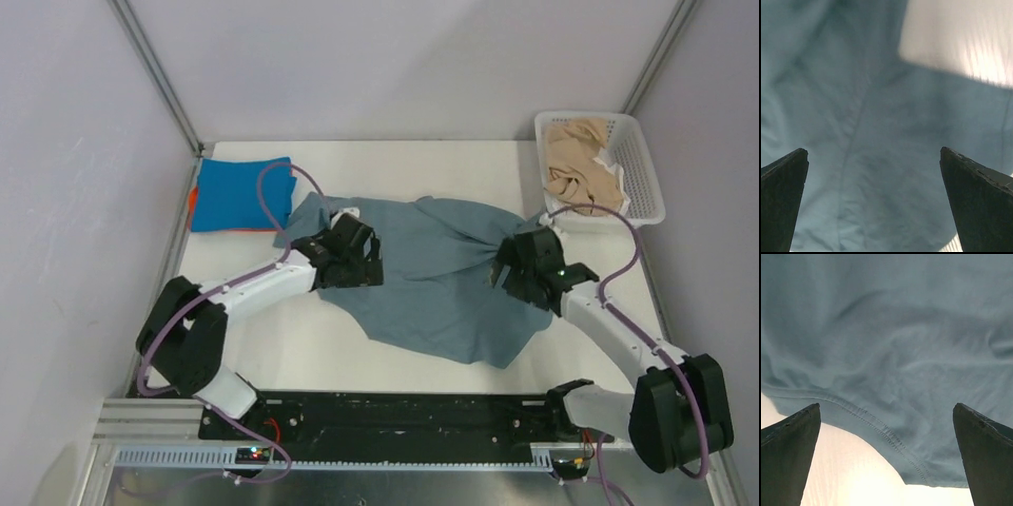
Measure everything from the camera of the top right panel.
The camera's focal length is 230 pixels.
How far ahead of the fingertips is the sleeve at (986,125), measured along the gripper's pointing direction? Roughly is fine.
42 mm.

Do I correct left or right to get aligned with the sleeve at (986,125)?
Right.

